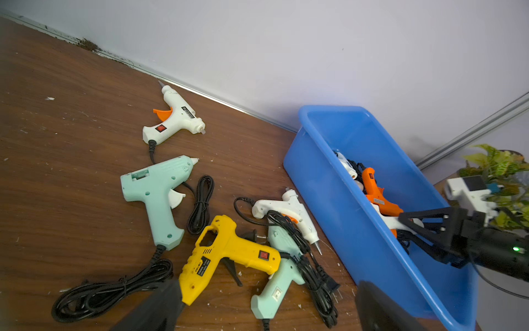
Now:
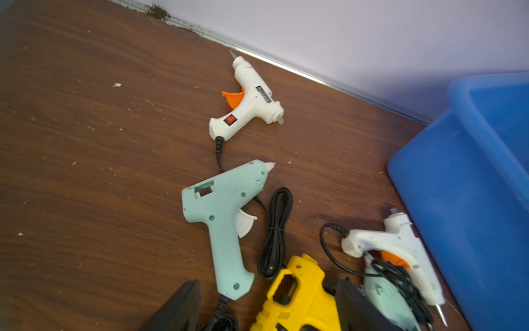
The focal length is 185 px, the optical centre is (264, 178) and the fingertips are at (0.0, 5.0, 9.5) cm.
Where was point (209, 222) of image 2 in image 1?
[145, 197]
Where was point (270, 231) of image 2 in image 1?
[197, 204]
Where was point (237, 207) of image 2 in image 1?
[168, 187]
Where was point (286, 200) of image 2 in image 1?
[209, 184]
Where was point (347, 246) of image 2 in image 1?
[254, 211]
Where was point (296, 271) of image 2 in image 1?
[215, 223]
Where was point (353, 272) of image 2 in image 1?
[257, 223]
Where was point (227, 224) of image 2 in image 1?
[160, 198]
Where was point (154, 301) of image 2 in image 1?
[96, 262]
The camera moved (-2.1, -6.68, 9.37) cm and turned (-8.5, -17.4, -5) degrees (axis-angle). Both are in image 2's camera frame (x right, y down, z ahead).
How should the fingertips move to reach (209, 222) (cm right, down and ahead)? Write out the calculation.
Match in image 1: (145, 197)
Lens distortion: small
Without the rotation = (145, 197) rotated by (8.5, 17.4, 5) degrees = (213, 162)
Parallax in y = 162 - 222 = -60 px
Pixels from centre = 162 - 178 = -16 px
Depth = (focal length * move down - pixels from centre * move ahead) / parallax = (185 * (-6.68) - (-16) * 9.37) / (-60) = (-1235.8 - (-149.92)) / (-60) = -1085.88 / (-60) = 18.1 cm
Right of the camera: about -5.4 cm
Down from the camera: about 4.0 cm
From the fingertips = (right, down, depth) - fingertips = (-5.4, 4.0, 18.1) - (0.0, 5.0, 9.5) = (-5.4, -1.0, 8.6) cm
Would closing now pinch that exact spot? no
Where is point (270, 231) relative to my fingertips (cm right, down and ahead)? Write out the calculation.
Match in image 1: (197, 204)
Lens distortion: small
Without the rotation = (197, 204) rotated by (8.5, 17.4, 5) degrees = (256, 172)
Parallax in y = 172 - 231 = -59 px
Pixels from centre = 172 - 178 = -6 px
Depth = (focal length * move down - pixels from centre * move ahead) / parallax = (185 * (-6.68) - (-6) * 9.37) / (-59) = (-1235.8 - (-56.22)) / (-59) = -1179.58 / (-59) = 20.0 cm
Right of the camera: about 0.7 cm
Down from the camera: about 5.3 cm
From the fingertips = (right, down, depth) - fingertips = (0.7, 5.3, 20.0) - (0.0, 5.0, 9.5) = (0.7, 0.3, 10.5) cm
Would closing now pinch that exact spot? no
